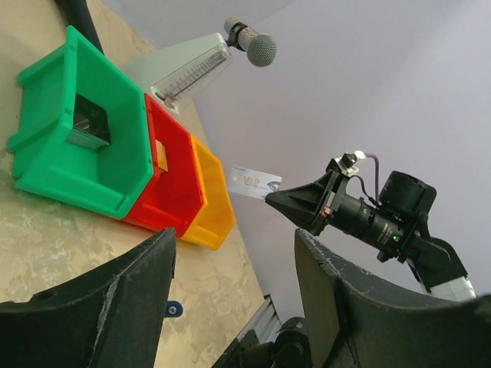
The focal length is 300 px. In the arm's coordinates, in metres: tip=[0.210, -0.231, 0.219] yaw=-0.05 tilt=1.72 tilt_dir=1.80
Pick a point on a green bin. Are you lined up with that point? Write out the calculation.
Green bin: pixel (62, 77)
Going straight down, the gripper lands: left of the picture
Offset right in the picture ≈ -0.120 m, ignoring height (the point only appears right of the landing spot because of the viewpoint)
Offset up in the picture ≈ 0.197 m
Picture right, in the arm's axes = (cos(yaw), sin(yaw)) = (cos(-0.05), sin(-0.05)) = (0.999, -0.050)
Picture up, in the arm's axes = (-sin(yaw), cos(yaw)) = (0.050, 0.999)
Move = offset right × picture right + offset up × picture up = -0.120 × (0.999, -0.050) + 0.197 × (0.050, 0.999) = (-0.110, 0.203) m
Target = tip + move = (0.210, -0.231) + (-0.110, 0.203) = (0.100, -0.028) m
Length of the move = √((-0.110)² + 0.203²) = 0.231 m
Lined up (within 0.02 m)? 0.231 ≥ 0.02, so no
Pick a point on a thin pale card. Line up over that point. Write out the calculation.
Thin pale card: pixel (246, 182)
Going straight down, the gripper lands: left of the picture
Offset right in the picture ≈ 0.124 m
Offset up in the picture ≈ 0.299 m
Picture right, in the arm's axes = (cos(yaw), sin(yaw)) = (cos(-0.05), sin(-0.05)) = (0.999, -0.050)
Picture up, in the arm's axes = (-sin(yaw), cos(yaw)) = (0.050, 0.999)
Move = offset right × picture right + offset up × picture up = 0.124 × (0.999, -0.050) + 0.299 × (0.050, 0.999) = (0.139, 0.293) m
Target = tip + move = (0.210, -0.231) + (0.139, 0.293) = (0.349, 0.062) m
Length of the move = √(0.139² + 0.293²) = 0.324 m
Lined up already (within 0.02 m)? 0.324 ≥ 0.02, so no
